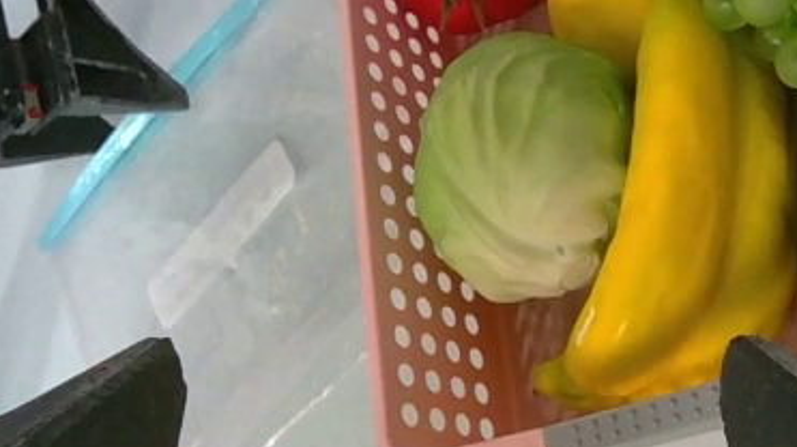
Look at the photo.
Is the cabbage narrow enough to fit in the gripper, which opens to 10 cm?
yes
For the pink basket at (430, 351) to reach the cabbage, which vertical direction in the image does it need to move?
up
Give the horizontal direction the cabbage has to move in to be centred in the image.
left
